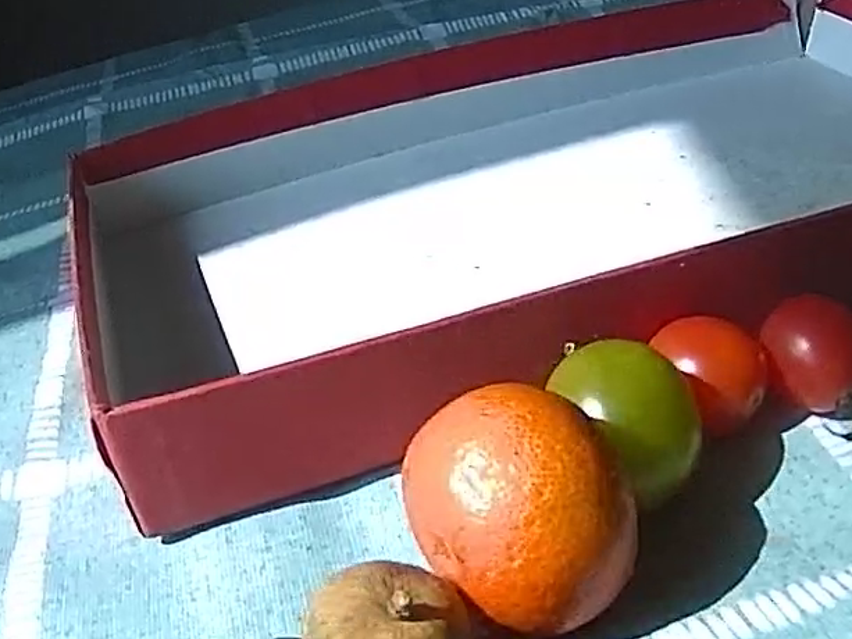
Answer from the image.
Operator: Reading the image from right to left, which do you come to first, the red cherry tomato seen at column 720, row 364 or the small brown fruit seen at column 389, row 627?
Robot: the red cherry tomato
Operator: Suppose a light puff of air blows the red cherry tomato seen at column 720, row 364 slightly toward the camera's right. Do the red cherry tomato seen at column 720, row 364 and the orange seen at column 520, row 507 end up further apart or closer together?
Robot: further apart
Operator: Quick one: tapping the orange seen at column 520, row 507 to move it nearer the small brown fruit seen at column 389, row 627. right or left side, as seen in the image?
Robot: right
